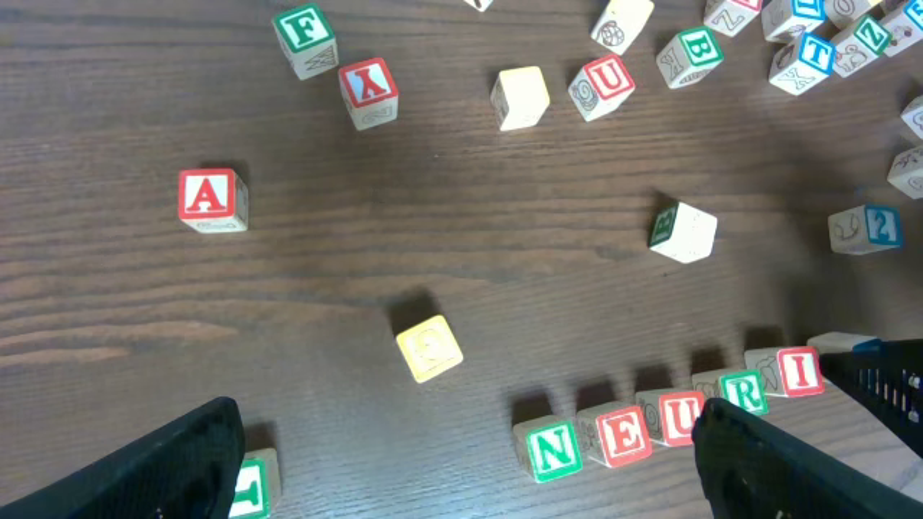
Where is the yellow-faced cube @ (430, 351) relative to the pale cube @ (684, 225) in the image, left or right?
left
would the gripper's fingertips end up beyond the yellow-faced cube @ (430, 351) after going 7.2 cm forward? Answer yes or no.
no
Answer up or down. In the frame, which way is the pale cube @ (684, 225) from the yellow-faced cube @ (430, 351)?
up
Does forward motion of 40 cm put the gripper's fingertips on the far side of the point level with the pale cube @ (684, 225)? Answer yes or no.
yes
